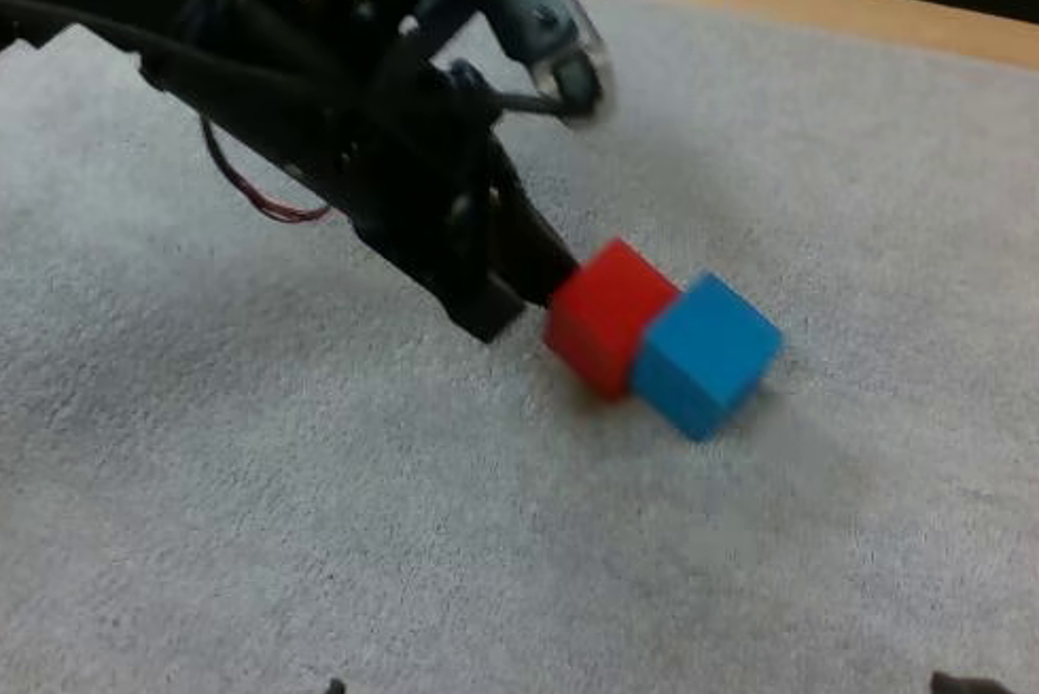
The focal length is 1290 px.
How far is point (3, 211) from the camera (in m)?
0.67
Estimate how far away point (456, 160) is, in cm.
43.3
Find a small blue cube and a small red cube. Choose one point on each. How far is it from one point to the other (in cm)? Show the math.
Small blue cube: pixel (707, 351), depth ≈ 46.6 cm
Small red cube: pixel (603, 310), depth ≈ 48.4 cm
Gap in the image plane ≈ 4.0 cm
Depth gap = 48.4 - 46.6 = 1.8 cm
Distance = √(gap in the image plane² + depth gap²) = √(4.0² + 1.8²) = 4.4 cm
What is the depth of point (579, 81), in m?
0.38
